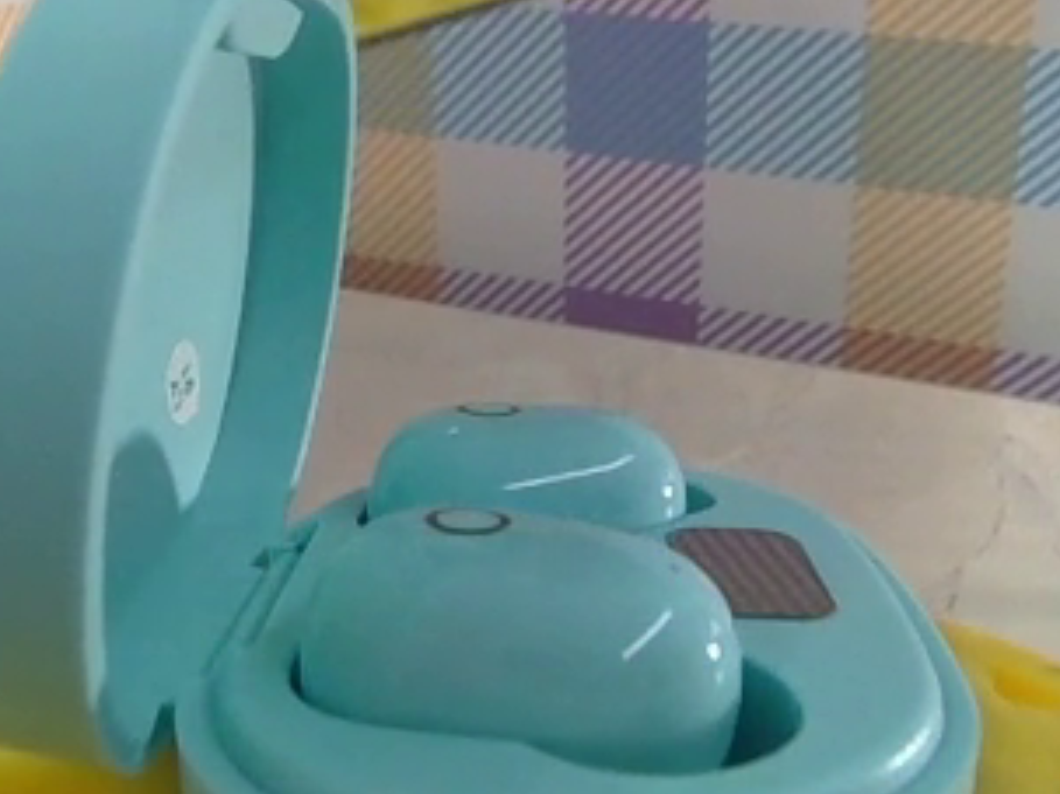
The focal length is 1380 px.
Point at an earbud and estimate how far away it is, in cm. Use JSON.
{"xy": [571, 638], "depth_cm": 5.8}
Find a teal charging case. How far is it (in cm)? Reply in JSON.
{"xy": [138, 264], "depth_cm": 5.0}
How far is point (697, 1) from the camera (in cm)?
78.4
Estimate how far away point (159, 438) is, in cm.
7.5
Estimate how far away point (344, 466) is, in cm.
64.3
